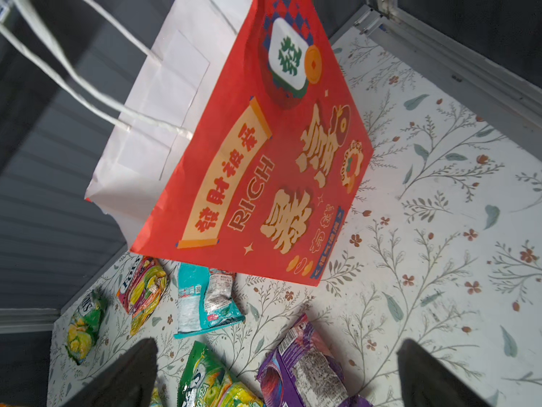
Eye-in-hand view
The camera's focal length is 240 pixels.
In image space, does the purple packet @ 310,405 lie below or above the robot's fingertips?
below

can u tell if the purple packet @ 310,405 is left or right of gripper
right

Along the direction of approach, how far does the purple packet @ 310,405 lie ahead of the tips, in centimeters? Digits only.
9.3

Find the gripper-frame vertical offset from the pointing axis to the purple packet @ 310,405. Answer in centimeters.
down 21.1

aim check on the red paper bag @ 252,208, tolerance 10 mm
no

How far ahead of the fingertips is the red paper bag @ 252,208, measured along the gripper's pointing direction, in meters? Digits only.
0.118

